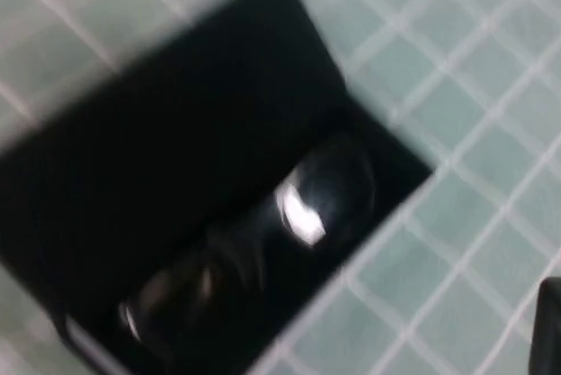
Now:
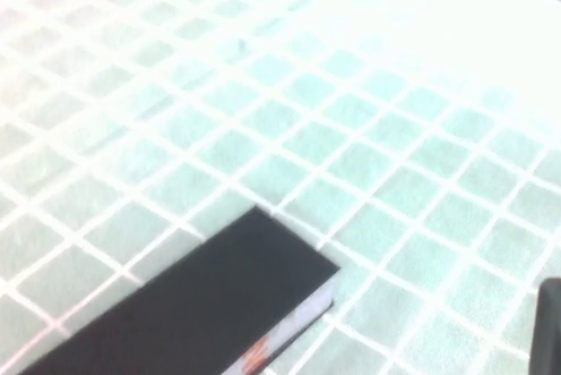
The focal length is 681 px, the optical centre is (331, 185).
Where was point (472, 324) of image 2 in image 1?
[539, 241]
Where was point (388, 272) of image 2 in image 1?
[463, 165]
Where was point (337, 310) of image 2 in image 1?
[405, 205]
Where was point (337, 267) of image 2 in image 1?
[428, 170]
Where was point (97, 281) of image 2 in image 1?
hidden
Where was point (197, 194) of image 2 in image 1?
hidden
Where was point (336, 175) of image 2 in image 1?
[416, 31]
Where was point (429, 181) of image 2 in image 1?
[515, 59]
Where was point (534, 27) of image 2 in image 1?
out of view
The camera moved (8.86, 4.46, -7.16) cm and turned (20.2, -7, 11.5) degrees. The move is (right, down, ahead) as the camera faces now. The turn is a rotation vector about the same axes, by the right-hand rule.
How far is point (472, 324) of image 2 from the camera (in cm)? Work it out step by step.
Same point in image 1: (539, 241)
Lens distortion: small
Without the rotation = (539, 241) rotated by (-20.2, 7, -11.5) degrees = (692, 449)
Parallax in x = 692 - 472 = 220 px
Pixels from centre = 692 - 331 = 361 px
Depth = (focal length * move right - pixels from centre * move ahead) / parallax = (681 * 8.86 - 361 * (-7.16)) / 220 = (6033.66 - (-2584.76)) / 220 = 8618.42 / 220 = 39.2 cm
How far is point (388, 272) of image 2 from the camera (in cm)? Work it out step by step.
Same point in image 1: (463, 165)
Lens distortion: small
Without the rotation = (463, 165) rotated by (-20.2, 7, -11.5) degrees = (579, 377)
Parallax in x = 579 - 388 = 191 px
Pixels from centre = 579 - 331 = 248 px
Depth = (focal length * move right - pixels from centre * move ahead) / parallax = (681 * 8.86 - 248 * (-7.16)) / 191 = (6033.66 - (-1775.68)) / 191 = 7809.34 / 191 = 40.9 cm
